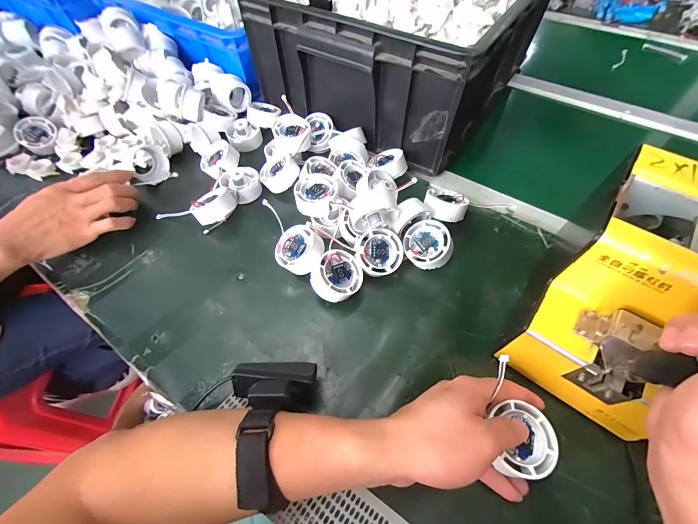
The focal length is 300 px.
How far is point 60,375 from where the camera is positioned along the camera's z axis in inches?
27.62

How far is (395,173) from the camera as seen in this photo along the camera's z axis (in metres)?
0.423

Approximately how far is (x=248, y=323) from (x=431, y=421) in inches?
8.52

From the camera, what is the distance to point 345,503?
24.5 centimetres

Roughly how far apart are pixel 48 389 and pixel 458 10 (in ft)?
3.701

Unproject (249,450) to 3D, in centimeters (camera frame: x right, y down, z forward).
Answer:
(-6.9, 13.0, 21.1)

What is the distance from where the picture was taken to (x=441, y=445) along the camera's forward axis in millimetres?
202

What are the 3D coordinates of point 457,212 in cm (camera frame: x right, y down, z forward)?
(13.5, -6.2, 37.9)

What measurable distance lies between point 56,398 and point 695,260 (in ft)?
3.819

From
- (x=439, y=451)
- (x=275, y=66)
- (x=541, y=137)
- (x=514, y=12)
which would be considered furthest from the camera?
(x=541, y=137)

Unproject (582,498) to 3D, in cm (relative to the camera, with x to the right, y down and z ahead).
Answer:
(19.1, 19.3, 24.9)

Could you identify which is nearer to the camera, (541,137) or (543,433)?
(543,433)

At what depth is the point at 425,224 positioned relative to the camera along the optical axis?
1.193ft

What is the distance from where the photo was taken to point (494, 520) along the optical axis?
0.794ft

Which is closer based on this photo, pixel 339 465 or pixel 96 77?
pixel 339 465

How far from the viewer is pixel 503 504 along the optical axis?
24.7cm

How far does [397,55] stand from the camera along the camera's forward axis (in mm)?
357

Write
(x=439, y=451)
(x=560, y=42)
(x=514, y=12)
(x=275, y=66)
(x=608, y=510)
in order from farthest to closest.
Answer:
(x=560, y=42) > (x=275, y=66) > (x=514, y=12) > (x=608, y=510) > (x=439, y=451)

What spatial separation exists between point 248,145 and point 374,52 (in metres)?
0.243

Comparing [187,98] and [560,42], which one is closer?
[187,98]

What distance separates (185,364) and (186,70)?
0.499m

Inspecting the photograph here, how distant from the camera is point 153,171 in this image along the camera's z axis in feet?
1.546

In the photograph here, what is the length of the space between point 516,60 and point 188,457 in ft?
2.504
